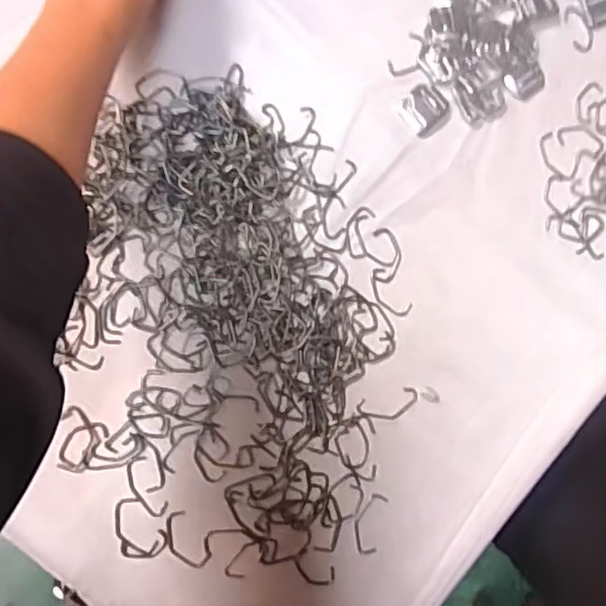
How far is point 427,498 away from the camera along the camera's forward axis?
462mm

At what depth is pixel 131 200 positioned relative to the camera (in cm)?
41.6

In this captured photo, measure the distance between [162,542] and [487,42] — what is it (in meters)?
0.422

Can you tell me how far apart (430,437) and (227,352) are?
16.0cm

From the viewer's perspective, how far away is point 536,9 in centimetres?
47.5

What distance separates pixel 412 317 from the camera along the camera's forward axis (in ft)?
1.512

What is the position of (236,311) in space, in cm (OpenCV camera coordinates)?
(-4.6, 0.5, 43.1)

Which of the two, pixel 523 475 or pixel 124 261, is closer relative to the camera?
pixel 124 261

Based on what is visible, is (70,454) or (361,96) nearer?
(70,454)

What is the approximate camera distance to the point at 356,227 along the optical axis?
0.453 metres

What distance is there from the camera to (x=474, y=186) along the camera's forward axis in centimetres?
47.3

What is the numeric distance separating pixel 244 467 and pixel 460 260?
0.710ft

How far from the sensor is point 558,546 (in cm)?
60.2

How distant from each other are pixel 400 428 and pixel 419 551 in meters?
0.085

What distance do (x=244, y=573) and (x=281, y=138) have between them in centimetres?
30.0

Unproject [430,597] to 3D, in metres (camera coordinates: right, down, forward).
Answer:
(0.087, 0.203, 0.454)

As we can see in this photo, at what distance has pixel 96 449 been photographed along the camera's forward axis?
41.4cm

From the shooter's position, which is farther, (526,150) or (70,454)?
(526,150)

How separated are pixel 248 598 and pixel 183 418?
0.421 feet

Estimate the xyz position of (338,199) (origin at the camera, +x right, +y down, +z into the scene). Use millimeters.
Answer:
(25, -75, 450)

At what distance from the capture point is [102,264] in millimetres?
414
